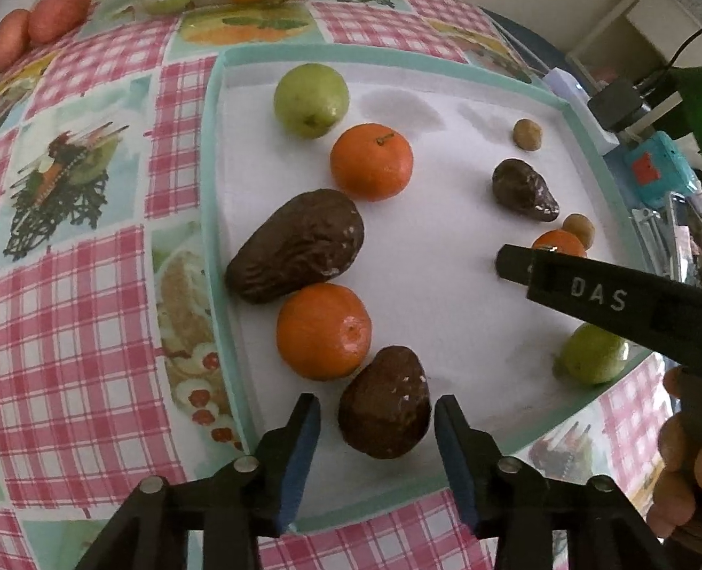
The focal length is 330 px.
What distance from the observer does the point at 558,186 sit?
0.695 ft

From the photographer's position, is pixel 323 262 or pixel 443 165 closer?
pixel 323 262

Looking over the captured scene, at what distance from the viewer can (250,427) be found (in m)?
0.105

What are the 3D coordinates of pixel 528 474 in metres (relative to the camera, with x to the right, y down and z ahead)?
(0.044, 0.047, 0.063)

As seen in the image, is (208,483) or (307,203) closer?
(208,483)

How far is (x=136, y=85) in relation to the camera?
0.491 ft

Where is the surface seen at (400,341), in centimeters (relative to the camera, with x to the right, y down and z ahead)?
(2.2, 2.5, 14.2)

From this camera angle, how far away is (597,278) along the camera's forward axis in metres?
0.081

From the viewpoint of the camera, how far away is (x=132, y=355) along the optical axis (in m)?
0.114

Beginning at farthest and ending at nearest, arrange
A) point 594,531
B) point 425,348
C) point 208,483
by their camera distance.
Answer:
point 425,348 > point 208,483 > point 594,531

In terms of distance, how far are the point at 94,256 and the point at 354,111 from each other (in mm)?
160

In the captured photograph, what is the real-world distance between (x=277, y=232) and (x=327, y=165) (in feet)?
0.207

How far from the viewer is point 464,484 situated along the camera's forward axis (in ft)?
0.232

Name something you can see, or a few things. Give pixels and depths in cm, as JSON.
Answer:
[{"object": "green fruit", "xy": [311, 101], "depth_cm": 13.3}, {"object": "larger wrinkled avocado", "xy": [297, 247], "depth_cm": 11.3}, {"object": "small dark avocado", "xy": [385, 402], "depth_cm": 10.6}, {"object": "teal-rimmed tray", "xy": [211, 165], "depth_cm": 12.2}, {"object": "orange", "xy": [323, 330], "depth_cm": 10.7}]

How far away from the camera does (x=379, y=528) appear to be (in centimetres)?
11.4

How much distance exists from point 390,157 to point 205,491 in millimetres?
137

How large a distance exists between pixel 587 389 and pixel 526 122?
190mm

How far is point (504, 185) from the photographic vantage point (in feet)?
0.549
